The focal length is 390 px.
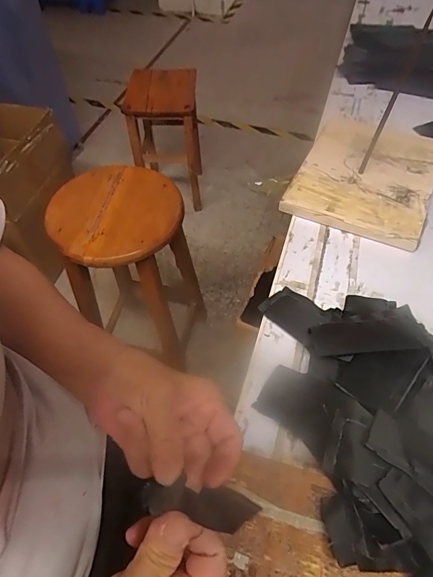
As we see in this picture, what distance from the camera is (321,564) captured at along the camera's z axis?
0.30m

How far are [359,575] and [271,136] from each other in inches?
83.11

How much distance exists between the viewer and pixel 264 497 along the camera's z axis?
12.73 inches

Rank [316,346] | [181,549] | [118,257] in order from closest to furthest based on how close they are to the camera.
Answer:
[181,549]
[316,346]
[118,257]

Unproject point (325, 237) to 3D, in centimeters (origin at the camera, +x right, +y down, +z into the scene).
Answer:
(14.7, -6.8, 52.2)

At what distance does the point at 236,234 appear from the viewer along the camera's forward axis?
1.64m

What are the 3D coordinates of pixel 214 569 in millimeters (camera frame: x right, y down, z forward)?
(-1, 151, 207)

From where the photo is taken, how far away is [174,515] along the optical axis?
20.7 centimetres

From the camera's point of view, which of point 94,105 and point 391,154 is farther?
point 94,105

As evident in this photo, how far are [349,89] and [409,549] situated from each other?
0.79 m

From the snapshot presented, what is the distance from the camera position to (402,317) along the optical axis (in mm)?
416

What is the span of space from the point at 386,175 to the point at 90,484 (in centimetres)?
54.8

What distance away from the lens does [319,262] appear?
0.49 m

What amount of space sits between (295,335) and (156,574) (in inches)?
10.51

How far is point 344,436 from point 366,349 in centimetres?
10.2

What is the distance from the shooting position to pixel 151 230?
0.76 meters

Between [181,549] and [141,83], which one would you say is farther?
[141,83]

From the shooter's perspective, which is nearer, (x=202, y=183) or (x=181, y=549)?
(x=181, y=549)

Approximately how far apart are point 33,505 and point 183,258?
79.3 cm

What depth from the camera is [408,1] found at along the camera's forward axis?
3.746 feet

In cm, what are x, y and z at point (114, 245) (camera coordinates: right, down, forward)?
(-19.8, -8.4, 74.6)

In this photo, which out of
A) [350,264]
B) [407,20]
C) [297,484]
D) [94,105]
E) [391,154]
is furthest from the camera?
[94,105]

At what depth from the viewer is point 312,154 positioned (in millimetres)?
604
